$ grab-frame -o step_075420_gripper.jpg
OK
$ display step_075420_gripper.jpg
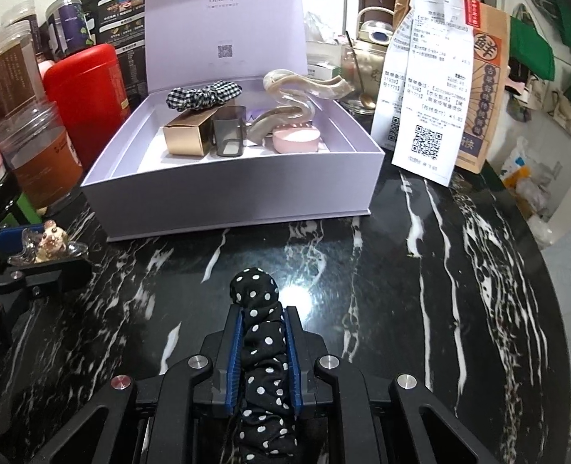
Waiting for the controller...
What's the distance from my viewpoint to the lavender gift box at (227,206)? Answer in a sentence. I'd say 0.177 m.
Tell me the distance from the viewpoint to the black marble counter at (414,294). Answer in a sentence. It's about 0.158 m away.
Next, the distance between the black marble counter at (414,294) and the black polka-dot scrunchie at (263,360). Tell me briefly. Best guess: 0.119 m.
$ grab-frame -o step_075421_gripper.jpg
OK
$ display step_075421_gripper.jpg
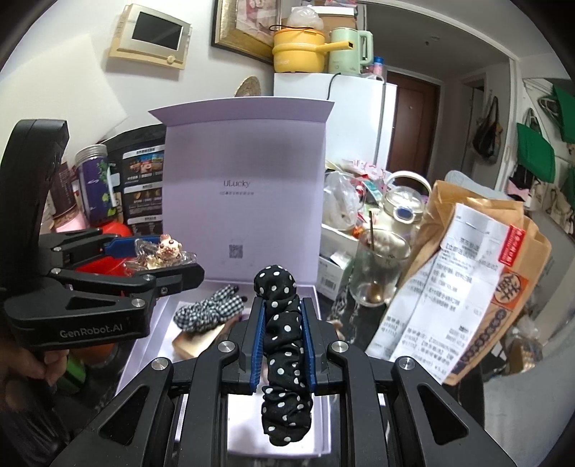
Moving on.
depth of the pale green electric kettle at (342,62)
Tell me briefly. Roughly 0.639 m.
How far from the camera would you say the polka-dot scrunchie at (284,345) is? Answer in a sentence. The polka-dot scrunchie at (284,345) sits about 0.093 m away.
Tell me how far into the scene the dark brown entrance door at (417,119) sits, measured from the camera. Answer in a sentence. It's 2.594 m away.
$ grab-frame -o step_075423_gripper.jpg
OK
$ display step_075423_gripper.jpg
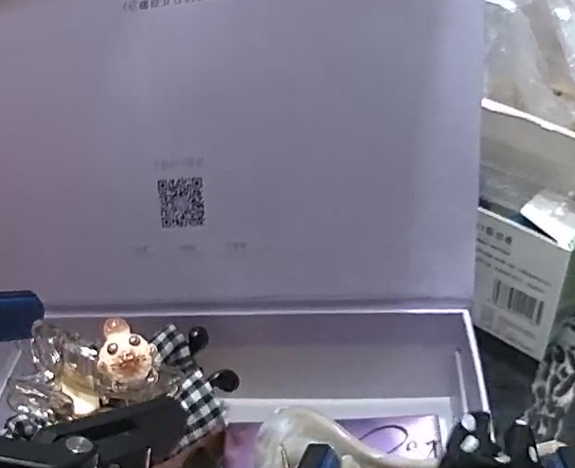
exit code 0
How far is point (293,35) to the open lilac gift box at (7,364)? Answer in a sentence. The distance is about 0.196 m.
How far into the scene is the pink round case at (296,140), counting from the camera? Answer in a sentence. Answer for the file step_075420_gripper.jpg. Its depth is about 0.240 m.
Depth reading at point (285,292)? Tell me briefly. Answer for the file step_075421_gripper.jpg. 0.113 m, roughly.
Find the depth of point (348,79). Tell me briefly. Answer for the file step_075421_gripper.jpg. Depth: 0.654 m.
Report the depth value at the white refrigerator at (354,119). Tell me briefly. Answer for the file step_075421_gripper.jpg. Around 0.735 m.
